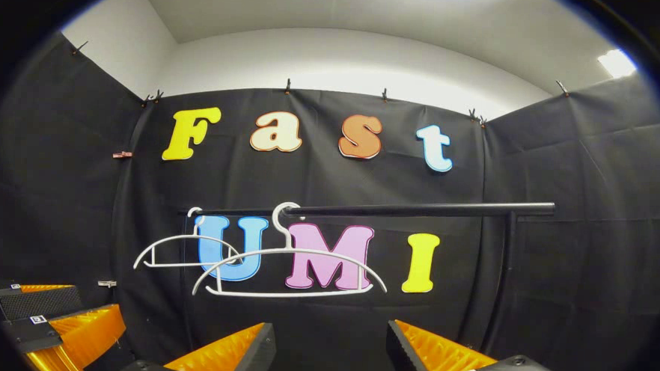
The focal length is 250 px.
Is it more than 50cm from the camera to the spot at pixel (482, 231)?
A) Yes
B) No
A) Yes
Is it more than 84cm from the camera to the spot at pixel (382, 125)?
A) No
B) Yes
B) Yes
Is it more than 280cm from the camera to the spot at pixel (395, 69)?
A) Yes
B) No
B) No
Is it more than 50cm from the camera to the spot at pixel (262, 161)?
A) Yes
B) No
A) Yes
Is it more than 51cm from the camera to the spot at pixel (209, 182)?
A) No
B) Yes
B) Yes
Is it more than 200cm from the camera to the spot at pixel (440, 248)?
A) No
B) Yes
A) No
